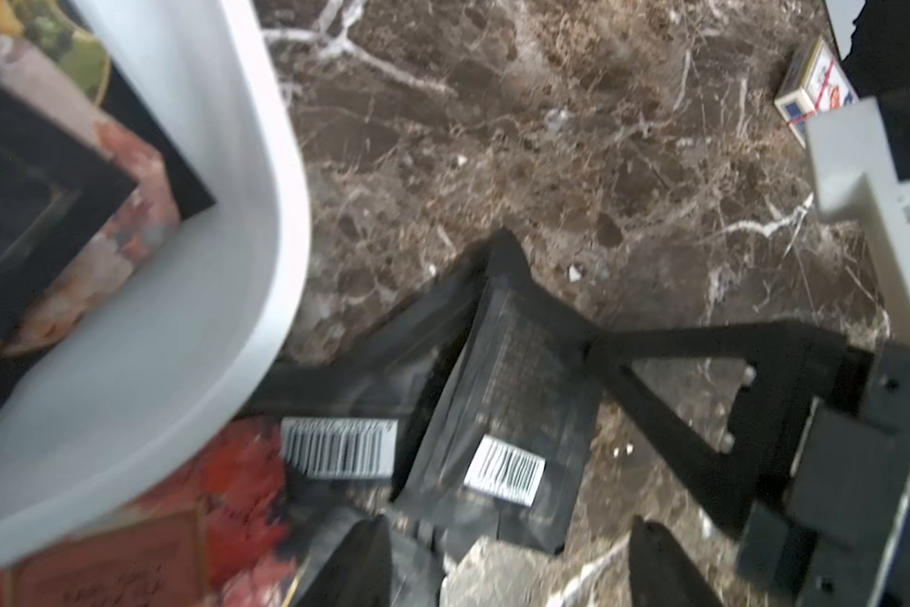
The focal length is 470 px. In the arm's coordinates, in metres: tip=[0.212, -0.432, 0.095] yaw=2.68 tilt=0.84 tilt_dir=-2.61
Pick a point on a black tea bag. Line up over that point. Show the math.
Black tea bag: pixel (500, 424)
Spot straight below the gripper: (409, 482)
Gap right in the picture ≈ 0.033 m
Gap up in the picture ≈ 0.016 m
Picture right, in the arm's axes = (cos(yaw), sin(yaw)) = (cos(2.68), sin(2.68)) = (-0.895, 0.445)
Picture up, in the arm's axes = (-sin(yaw), cos(yaw)) = (-0.445, -0.895)
Move = gap right × picture right + gap up × picture up = 0.033 × (-0.895, 0.445) + 0.016 × (-0.445, -0.895) = (-0.037, 0.000) m
Target = tip + move = (0.212, -0.432) + (-0.037, 0.000) = (0.175, -0.432) m
Distance to move = √((-0.037)² + 0.000²) = 0.037 m
Lined up before moving (within 0.02 m)? 0.037 ≥ 0.02, so no
